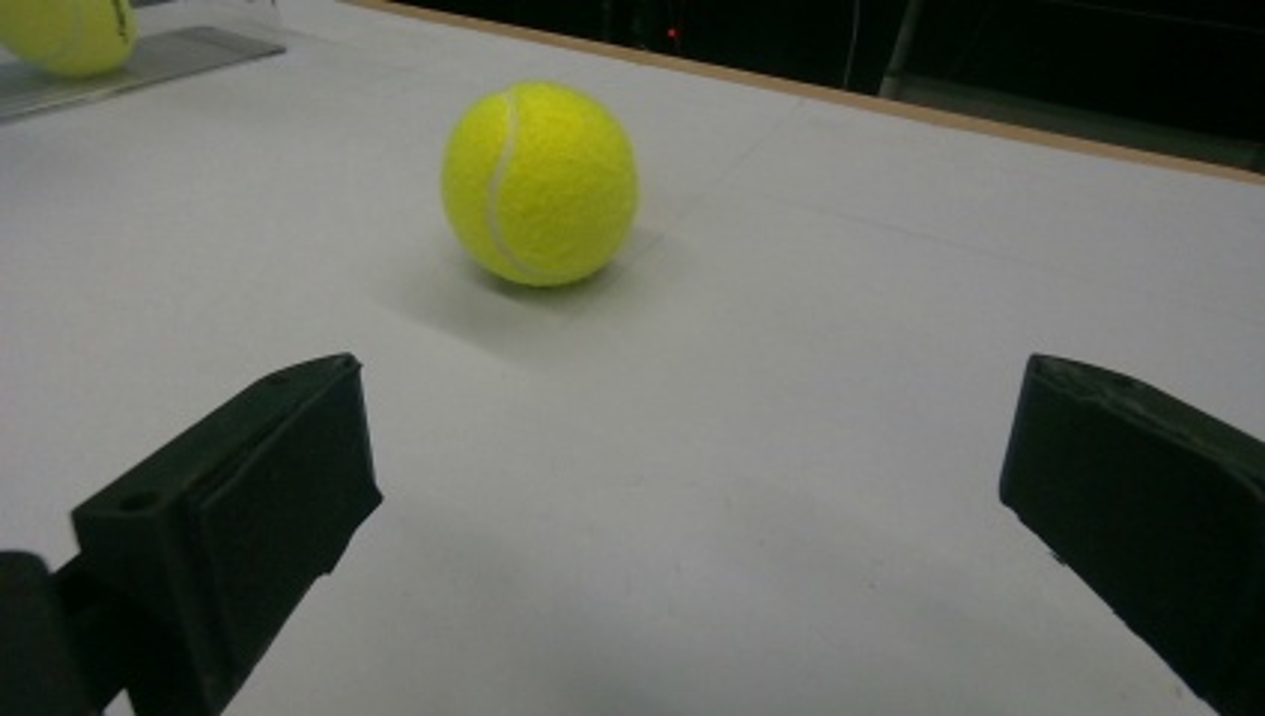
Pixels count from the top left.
**how wide would u say the tennis ball at pixel 538,159 is
Give it in centimetres.**
About 6.1 cm.

**What's the range from the camera to the tennis ball at pixel 538,159, in centimetres?**
It's roughly 19.0 cm from the lens.

